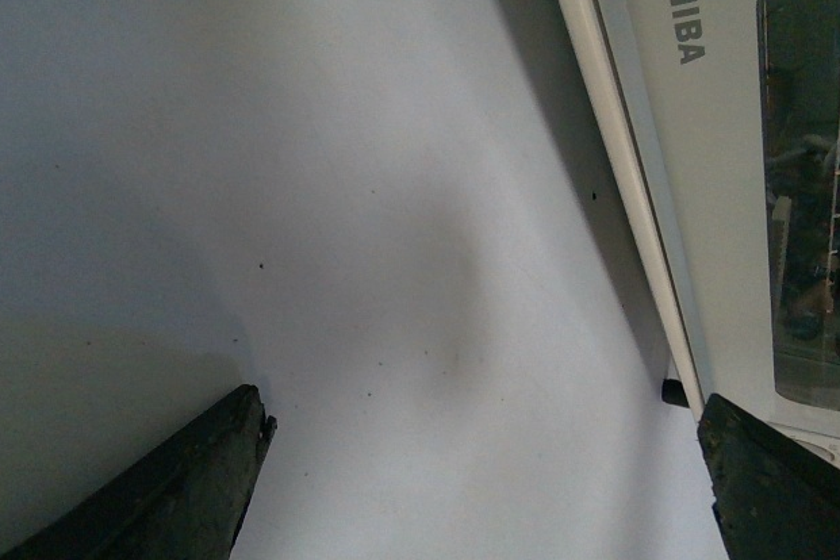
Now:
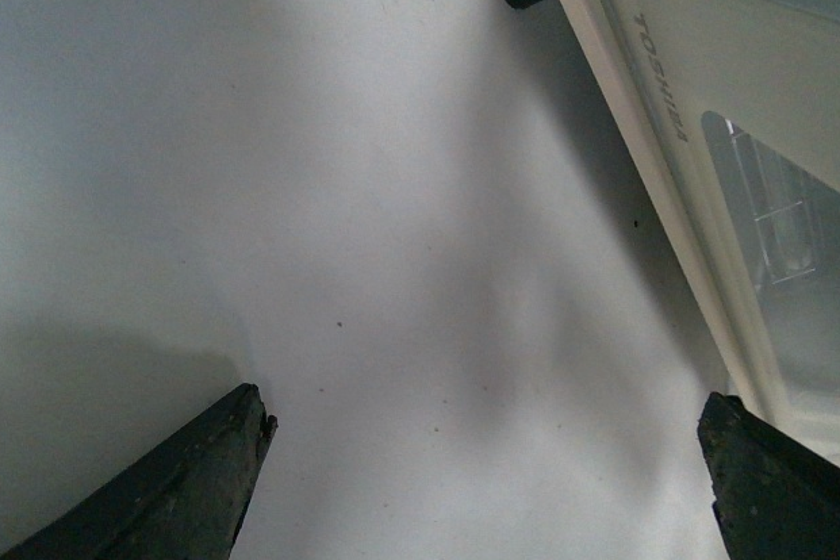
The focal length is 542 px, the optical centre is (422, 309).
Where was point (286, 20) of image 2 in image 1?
out of view
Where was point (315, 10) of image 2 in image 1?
out of view
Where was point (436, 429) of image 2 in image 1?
[372, 397]
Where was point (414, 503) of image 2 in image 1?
[343, 475]
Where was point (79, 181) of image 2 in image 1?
out of view
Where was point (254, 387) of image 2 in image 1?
on the gripper
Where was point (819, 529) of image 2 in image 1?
on the gripper
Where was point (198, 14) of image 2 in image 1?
out of view
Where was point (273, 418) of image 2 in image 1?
on the gripper
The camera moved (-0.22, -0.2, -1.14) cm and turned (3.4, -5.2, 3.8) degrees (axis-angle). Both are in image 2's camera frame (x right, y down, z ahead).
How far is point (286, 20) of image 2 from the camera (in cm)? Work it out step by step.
In image 1: out of view, so can't triangulate
Depth by eye ~ 10.8 cm
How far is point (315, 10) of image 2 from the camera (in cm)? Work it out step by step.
In image 1: out of view, so can't triangulate
Depth by eye ~ 11.3 cm
